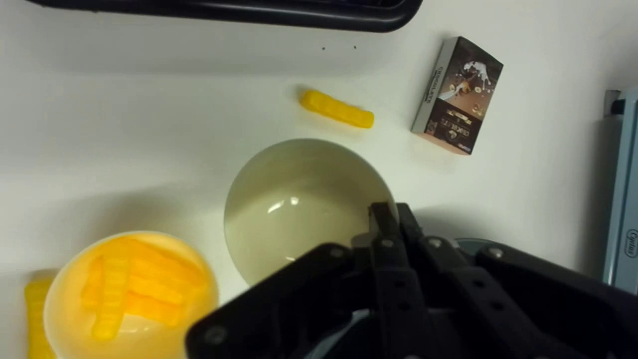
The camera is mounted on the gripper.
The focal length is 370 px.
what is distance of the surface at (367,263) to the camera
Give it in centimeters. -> The surface at (367,263) sits about 12.5 centimeters away.
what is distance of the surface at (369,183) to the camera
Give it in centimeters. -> The surface at (369,183) sits about 17.2 centimeters away.
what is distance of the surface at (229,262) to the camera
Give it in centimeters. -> The surface at (229,262) sits about 24.4 centimeters away.
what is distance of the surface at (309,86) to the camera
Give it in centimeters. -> The surface at (309,86) sits about 24.6 centimeters away.
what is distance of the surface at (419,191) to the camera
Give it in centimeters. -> The surface at (419,191) sits about 29.2 centimeters away.
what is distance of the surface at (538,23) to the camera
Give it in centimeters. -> The surface at (538,23) sits about 31.3 centimeters away.
